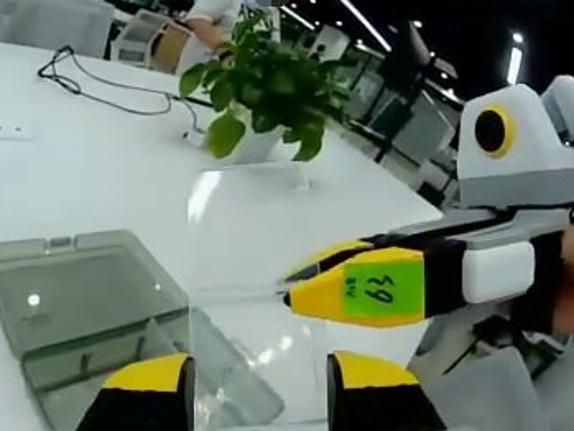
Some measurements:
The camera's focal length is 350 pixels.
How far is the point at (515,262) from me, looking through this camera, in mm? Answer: Estimated at 111 millimeters.
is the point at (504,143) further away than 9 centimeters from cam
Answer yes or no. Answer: yes
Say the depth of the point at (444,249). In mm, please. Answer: Around 116 millimeters.
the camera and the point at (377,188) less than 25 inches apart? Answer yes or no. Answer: no
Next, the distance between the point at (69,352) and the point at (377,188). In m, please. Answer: Around 1.196 meters.
